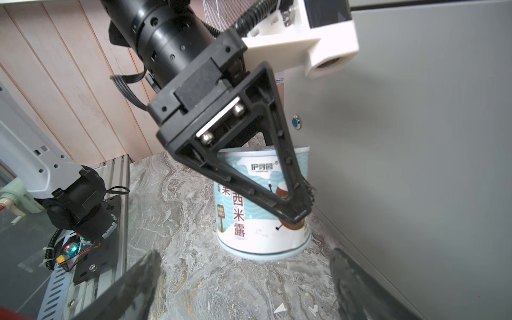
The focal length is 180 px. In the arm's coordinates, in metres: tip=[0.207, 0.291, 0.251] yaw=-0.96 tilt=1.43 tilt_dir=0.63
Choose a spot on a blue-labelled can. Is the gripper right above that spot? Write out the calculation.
Blue-labelled can: pixel (263, 211)
Going straight down, the gripper lands: below the image
Offset right in the image: about 0.014 m
Offset up in the image: about 0.020 m
Image right, in the arm's axes = (cos(yaw), sin(yaw)) = (cos(-0.96), sin(-0.96)) = (0.574, -0.819)
Image up, in the arm's axes = (-sin(yaw), cos(yaw)) = (0.819, 0.574)
Move = offset right * image right + offset up * image up = 0.014 * (0.574, -0.819) + 0.020 * (0.819, 0.574) = (0.024, 0.000) m
Target = tip + move = (0.207, 0.291) + (0.024, 0.000) = (0.231, 0.291) m
Distance to move = sqrt(0.024^2 + 0.000^2) = 0.024 m
Lined up (within 0.02 m)? 0.024 >= 0.02, so no
